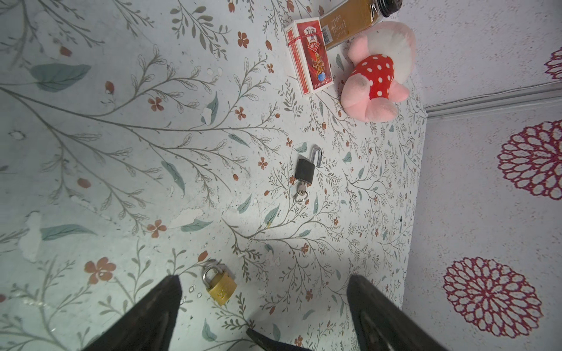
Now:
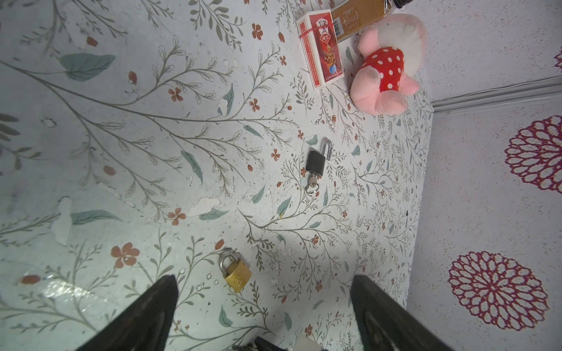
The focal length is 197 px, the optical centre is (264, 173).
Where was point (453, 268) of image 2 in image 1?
[448, 274]
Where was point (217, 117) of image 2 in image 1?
[201, 126]
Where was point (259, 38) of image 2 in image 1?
[245, 46]
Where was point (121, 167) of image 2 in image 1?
[97, 179]
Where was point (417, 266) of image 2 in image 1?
[412, 271]
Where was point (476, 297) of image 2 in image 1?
[471, 303]
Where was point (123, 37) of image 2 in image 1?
[100, 47]
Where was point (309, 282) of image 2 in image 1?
[298, 291]
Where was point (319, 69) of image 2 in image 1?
[307, 76]
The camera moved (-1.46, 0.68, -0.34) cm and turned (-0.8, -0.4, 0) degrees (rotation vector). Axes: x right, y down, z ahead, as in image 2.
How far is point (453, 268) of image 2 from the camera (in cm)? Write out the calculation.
Match in image 1: (448, 274)
Lens distortion: small, but non-square pixels can throw off triangulation
Estimated depth ≈ 58.1 cm
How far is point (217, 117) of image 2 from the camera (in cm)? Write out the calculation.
Match in image 1: (201, 126)
Lens distortion: small
With the camera's turn undone = (201, 126) rotated by (0.8, 0.4, 0) degrees = (202, 123)
Parallax in x = 202 - 217 = -15 px
Pixels from centre = 202 - 264 = -62 px
Depth = (focal length × move right - pixels from centre × move ahead) / parallax = (197 × (-1.46) - (-62) × (-0.34)) / (-15) = (-287.62 - 21.08) / (-15) = -308.7 / (-15) = 20.6 cm
